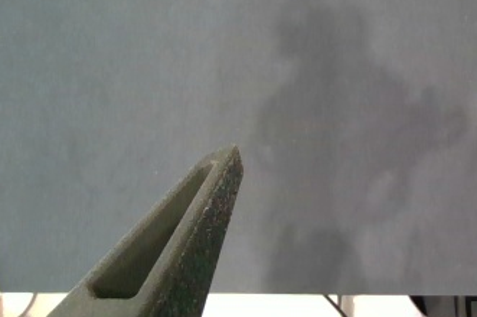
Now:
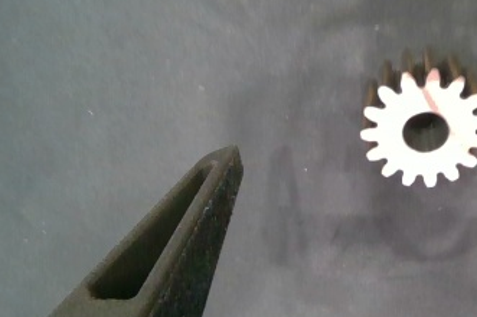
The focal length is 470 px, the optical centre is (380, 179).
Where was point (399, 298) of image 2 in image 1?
out of view
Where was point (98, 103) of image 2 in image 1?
[419, 83]
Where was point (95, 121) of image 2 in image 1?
[413, 93]
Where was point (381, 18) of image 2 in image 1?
out of view
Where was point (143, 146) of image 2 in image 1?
[431, 109]
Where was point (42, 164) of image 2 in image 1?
[372, 115]
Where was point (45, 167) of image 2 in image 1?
[373, 116]
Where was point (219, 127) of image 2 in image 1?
[473, 103]
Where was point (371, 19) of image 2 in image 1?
out of view
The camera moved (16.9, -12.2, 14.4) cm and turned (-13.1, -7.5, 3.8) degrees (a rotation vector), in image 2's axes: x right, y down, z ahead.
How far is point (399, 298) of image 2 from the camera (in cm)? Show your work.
In image 1: out of view, so can't triangulate
Estimated depth ≈ 22.9 cm
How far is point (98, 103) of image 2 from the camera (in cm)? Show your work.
In image 1: (419, 83)
Lens distortion: small
Without the rotation = (419, 83) rotated by (13.1, 7.5, -3.8) degrees = (477, -45)
Shift in x = 477 - 98 = 379 px
Pixels from centre = 477 - 380 = 97 px
Depth = (focal length × move right - pixels from centre × move ahead) / shift = (470 × 16.9 - 97 × 14.4) / 379 = (7943 - 1396.8) / 379 = 6546.2 / 379 = 17.3 cm
